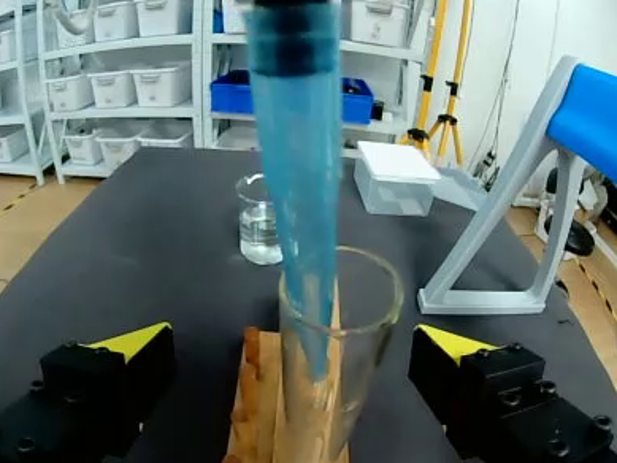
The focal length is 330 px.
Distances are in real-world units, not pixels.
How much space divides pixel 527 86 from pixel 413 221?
243.8 cm

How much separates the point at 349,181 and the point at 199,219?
0.858 feet

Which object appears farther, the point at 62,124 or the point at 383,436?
the point at 62,124

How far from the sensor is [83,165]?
1.930 metres

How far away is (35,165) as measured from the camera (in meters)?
1.849

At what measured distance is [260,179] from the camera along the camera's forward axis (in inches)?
14.56

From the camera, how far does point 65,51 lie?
142.6 cm

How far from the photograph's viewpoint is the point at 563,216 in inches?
10.06

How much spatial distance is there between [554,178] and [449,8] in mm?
1301

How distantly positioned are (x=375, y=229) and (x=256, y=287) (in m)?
0.189

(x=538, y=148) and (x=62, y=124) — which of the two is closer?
(x=538, y=148)

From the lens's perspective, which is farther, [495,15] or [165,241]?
[495,15]

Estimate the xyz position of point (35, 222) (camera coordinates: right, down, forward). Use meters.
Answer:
(-1.674, -0.025, 1.557)

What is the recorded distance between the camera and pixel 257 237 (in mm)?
351

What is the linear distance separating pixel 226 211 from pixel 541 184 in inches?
111.67

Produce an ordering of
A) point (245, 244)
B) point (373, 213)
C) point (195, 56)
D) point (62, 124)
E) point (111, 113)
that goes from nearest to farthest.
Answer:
point (245, 244), point (373, 213), point (195, 56), point (111, 113), point (62, 124)

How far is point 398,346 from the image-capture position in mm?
289

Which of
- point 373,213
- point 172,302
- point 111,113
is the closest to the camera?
point 172,302

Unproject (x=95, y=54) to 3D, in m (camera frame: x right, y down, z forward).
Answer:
(-1.587, -1.305, 1.873)

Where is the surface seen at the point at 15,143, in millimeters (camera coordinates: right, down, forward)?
(-2431, -690, 1904)

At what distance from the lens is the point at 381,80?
2.062 meters

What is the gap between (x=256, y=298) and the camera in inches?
12.86

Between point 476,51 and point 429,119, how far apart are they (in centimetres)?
64.2
